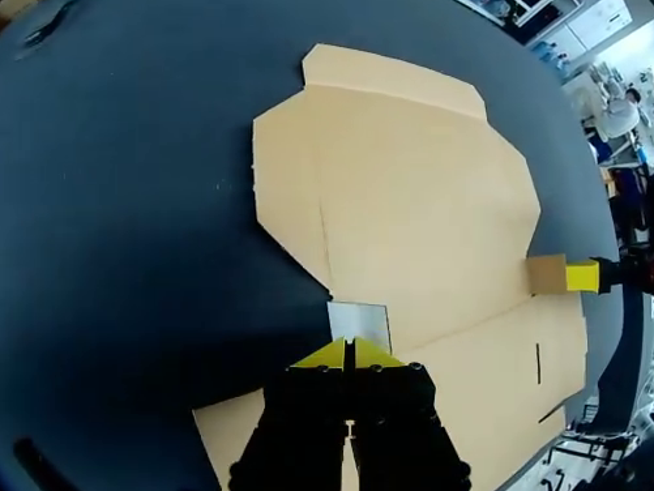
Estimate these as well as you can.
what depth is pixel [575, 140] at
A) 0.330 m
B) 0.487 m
A) 0.330 m

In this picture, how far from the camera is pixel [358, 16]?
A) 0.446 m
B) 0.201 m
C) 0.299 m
B) 0.201 m

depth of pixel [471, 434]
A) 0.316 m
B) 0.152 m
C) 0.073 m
B) 0.152 m

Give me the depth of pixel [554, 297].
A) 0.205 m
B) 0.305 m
A) 0.205 m

